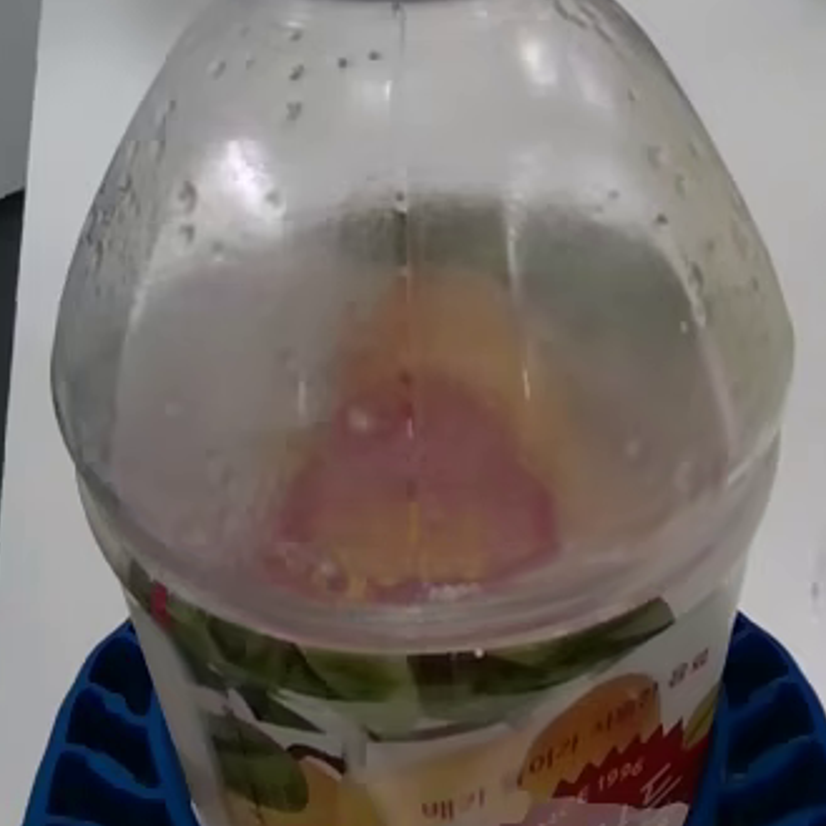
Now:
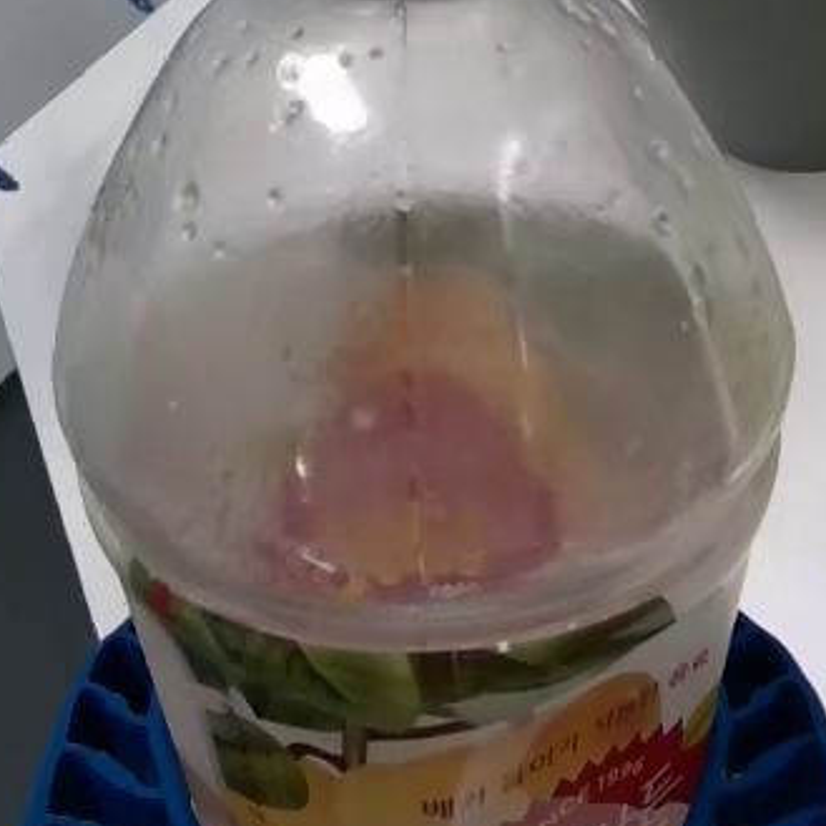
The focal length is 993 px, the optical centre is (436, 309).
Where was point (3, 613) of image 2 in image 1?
out of view
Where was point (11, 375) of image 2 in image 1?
[11, 197]
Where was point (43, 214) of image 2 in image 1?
out of view
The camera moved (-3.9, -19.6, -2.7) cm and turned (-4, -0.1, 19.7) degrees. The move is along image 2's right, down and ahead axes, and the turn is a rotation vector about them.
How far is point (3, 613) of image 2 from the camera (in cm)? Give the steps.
In image 1: out of view, so can't triangulate
Depth ≈ 171.8 cm
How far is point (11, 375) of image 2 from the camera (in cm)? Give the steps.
In image 1: (11, 197)
Lens distortion: small
With the camera's turn undone = (11, 197) rotated by (4, 0.1, -19.7) degrees = (-14, 279)
Shift in y = 279 - 375 = -96 px
Pixels from centre = 279 - 309 = -30 px
Depth = (focal length * move down - pixels from centre * move ahead) / shift = (993 * (-19.6) - (-30) * (-2.7)) / (-96) = (-19462.8 - 81) / (-96) = -19543.8 / (-96) = 203.6 cm
